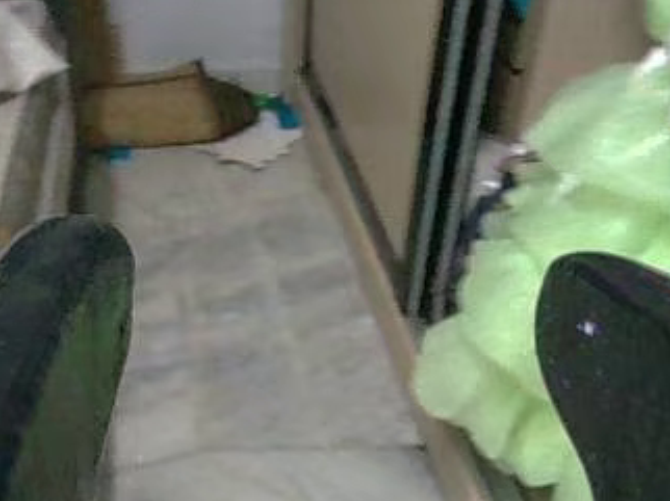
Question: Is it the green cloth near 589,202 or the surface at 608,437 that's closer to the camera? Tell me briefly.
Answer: The surface at 608,437 sits closer.

